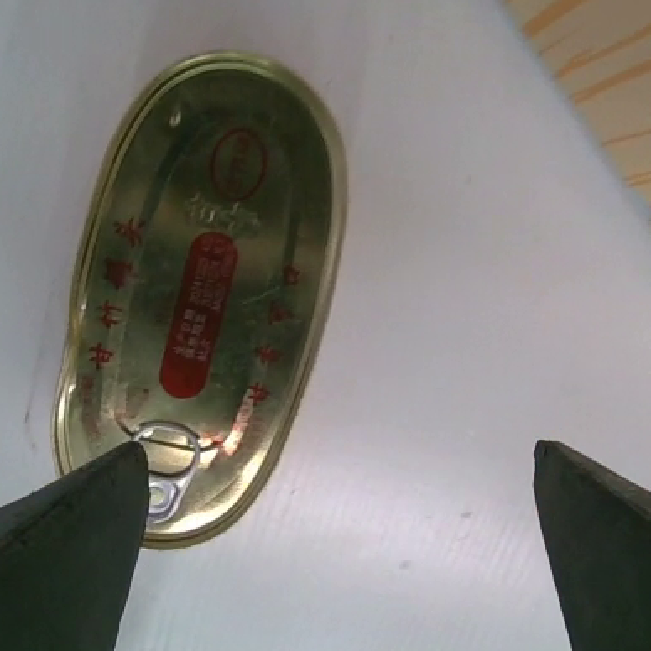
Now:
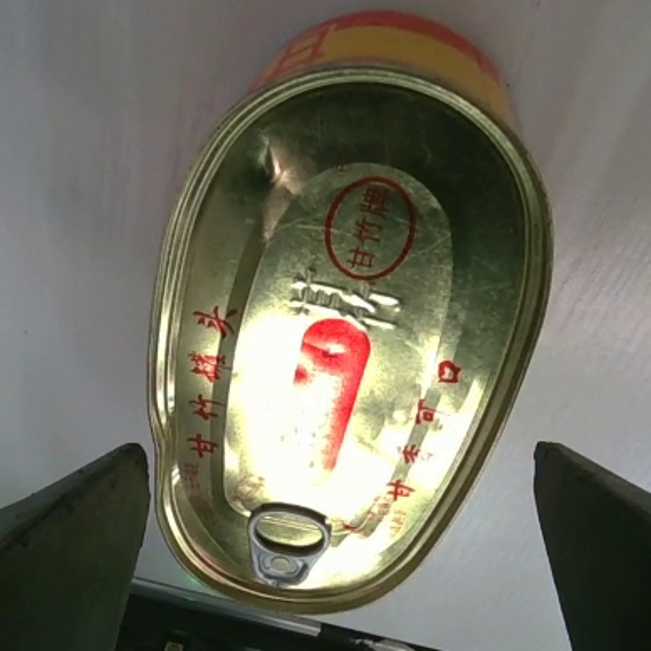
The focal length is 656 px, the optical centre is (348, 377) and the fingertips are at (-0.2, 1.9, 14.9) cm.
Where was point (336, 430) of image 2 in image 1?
[211, 330]
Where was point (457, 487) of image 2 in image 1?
[292, 398]
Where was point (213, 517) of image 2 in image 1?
[99, 439]
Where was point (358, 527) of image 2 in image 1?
[223, 442]
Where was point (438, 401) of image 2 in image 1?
[284, 303]
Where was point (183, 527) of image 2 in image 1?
[70, 452]
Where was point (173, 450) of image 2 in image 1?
[76, 361]
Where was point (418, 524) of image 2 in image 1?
[269, 439]
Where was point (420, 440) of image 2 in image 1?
[272, 340]
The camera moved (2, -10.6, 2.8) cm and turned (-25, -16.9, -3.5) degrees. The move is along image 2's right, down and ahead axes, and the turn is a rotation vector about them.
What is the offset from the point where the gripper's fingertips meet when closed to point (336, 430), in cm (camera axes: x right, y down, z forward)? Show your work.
Match in image 1: (211, 330)
Lens distortion: small
Corrected for the turn = (211, 330) rotated by (25, 16.9, 3.5) degrees = (418, 10)
Disparity in y = 10 − 430 = -420 px
Pixels from centre = 10 − 377 = -367 px
Depth = (focal length × move down − pixels from centre × move ahead) ÷ disparity = (656 × (-10.6) − (-367) × 2.8) ÷ (-420) = (-6953.6 − (-1027.6)) ÷ (-420) = -5926 ÷ (-420) = 14.1 cm
Right of the camera = (x − centre x) × depth ÷ focal length = (336 − 348) × 14.1 ÷ 656 = -0.3 cm
Down from the camera = (y − centre y) × depth ÷ focal length = (430 − 377) × 14.1 ÷ 656 = 1.1 cm
From the fingertips = (right, down, depth) − fingertips = (-0.3, 1.1, 14.1) − (-0.2, 1.9, 14.9) = (-0.1, -0.8, -0.8) cm
Between the fingers? maybe
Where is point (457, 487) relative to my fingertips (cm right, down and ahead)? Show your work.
Match in image 1: (292, 398)
Lens distortion: small
Corrected for the turn = (292, 398) rotated by (25, 16.9, 3.5) degrees = (503, 94)
Disparity in y = 94 − 487 = -393 px
Pixels from centre = 94 − 377 = -283 px
Depth = (focal length × move down − pixels from centre × move ahead) ÷ disparity = (656 × (-10.6) − (-283) × 2.8) ÷ (-393) = (-6953.6 − (-792.4)) ÷ (-393) = -6161.2 ÷ (-393) = 15.7 cm
Right of the camera = (x − centre x) × depth ÷ focal length = (457 − 348) × 15.7 ÷ 656 = 2.6 cm
Down from the camera = (y − centre y) × depth ÷ focal length = (487 − 377) × 15.7 ÷ 656 = 2.6 cm
From the fingertips = (right, down, depth) − fingertips = (2.6, 2.6, 15.7) − (-0.2, 1.9, 14.9) = (2.8, 0.7, 0.8) cm
Between the fingers? maybe
